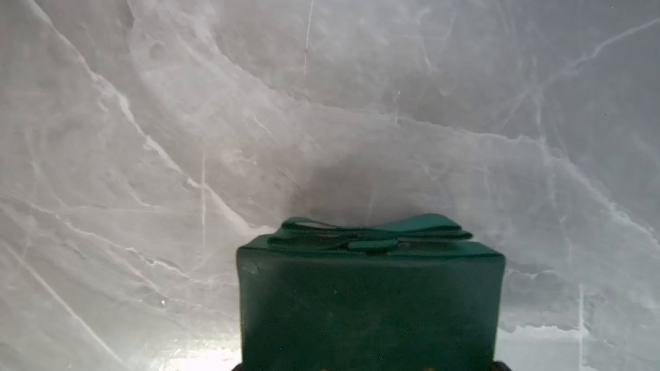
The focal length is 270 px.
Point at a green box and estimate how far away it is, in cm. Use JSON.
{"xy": [367, 305], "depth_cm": 8.4}
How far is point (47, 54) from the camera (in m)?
0.104
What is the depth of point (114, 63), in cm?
10.6
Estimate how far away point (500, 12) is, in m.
0.114
